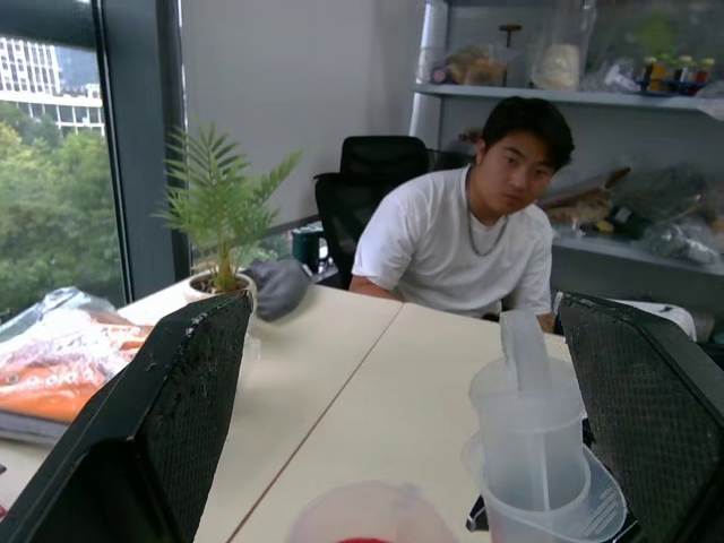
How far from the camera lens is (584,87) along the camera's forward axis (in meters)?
1.313

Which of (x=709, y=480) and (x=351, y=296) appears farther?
(x=351, y=296)

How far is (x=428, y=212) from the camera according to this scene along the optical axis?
98.9 cm

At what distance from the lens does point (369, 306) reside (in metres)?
0.750

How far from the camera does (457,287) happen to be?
1.060m

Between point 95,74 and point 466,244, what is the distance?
0.965 metres

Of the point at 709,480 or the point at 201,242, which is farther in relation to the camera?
the point at 201,242

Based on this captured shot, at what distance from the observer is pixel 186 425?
6.8 cm

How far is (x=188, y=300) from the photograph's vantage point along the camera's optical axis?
0.560 m

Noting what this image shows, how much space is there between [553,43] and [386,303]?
1.063m

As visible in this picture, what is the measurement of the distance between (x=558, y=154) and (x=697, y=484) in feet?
3.096

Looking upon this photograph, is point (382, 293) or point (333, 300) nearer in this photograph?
point (333, 300)

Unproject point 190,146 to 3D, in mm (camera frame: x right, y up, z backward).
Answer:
(-204, 156, -542)

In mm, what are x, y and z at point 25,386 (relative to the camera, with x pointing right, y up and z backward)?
(-297, -99, -397)

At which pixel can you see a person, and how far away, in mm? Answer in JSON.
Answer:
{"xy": [475, 239], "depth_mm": 1020}

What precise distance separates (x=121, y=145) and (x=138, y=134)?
5.4 cm

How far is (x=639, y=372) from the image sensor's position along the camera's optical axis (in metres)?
0.074

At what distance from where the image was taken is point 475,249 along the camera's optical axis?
3.377ft
